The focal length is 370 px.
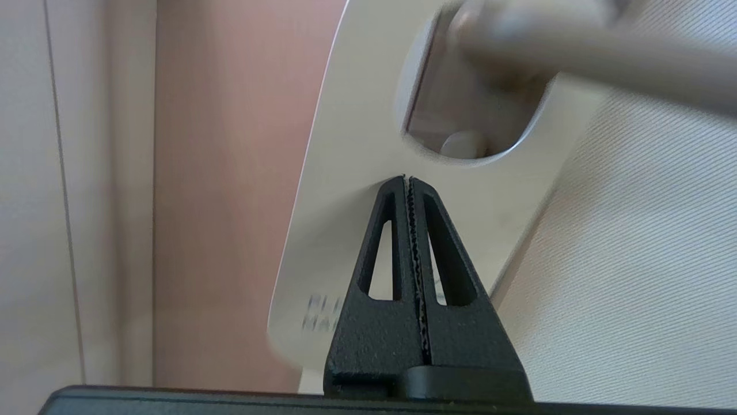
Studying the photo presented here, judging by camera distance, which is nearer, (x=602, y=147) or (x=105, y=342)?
(x=602, y=147)

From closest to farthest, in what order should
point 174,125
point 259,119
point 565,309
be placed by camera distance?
point 565,309 → point 259,119 → point 174,125

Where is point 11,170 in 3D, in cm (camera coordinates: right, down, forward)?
(-31.0, -3.4, 31.6)

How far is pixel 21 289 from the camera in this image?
14.14 inches

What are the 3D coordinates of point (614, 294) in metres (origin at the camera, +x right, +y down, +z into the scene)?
(0.100, 0.035, 0.150)

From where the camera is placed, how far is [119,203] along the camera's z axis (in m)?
0.436

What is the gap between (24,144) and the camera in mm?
318

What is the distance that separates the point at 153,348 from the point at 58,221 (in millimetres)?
331

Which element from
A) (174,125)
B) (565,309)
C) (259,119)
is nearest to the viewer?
(565,309)

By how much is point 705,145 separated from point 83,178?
18.74 inches

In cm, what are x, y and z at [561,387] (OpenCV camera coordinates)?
(9.1, 8.4, 17.3)

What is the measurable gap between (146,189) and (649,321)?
1.744ft

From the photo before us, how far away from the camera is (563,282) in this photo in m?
0.163

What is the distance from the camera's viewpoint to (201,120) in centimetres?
39.0

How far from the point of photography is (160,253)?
1.688 ft

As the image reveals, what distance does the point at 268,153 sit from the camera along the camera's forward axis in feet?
1.114

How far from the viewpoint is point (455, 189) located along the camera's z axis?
0.453 ft

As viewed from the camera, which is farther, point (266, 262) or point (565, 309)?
point (266, 262)

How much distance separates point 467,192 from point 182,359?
560 mm

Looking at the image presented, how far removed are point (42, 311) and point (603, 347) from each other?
499mm

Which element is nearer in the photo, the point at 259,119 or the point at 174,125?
the point at 259,119

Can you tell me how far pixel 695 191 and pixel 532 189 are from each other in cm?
5.3

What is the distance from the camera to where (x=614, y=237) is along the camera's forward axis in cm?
14.7
